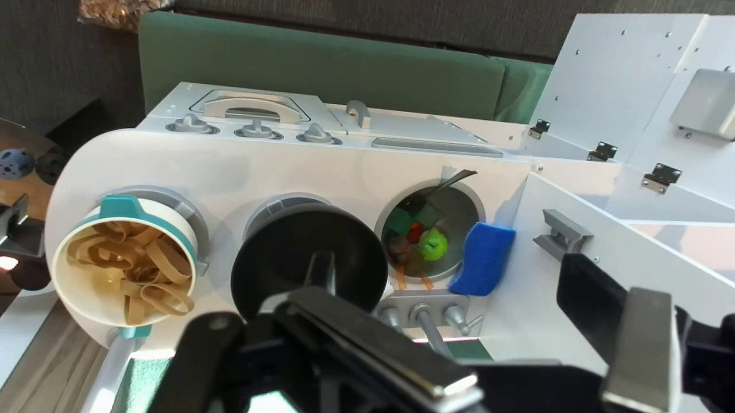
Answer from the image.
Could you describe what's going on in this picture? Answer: A robot's gripper is seen from above a white toy kitchen, with a pot of tan strips, a dark pan and a basin holding colourful toy items.
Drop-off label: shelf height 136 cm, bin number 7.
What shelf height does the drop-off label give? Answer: The label gives a shelf height of 136 cm.
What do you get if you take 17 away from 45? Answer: It's 28.
I want the one farther from the camera, the spot at pixel column 378, row 30 or the sink located at column 458, row 253. Answer: the spot at pixel column 378, row 30
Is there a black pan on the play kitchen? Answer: Yes, there is a black pan on it.
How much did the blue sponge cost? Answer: Can't tell from the photo.
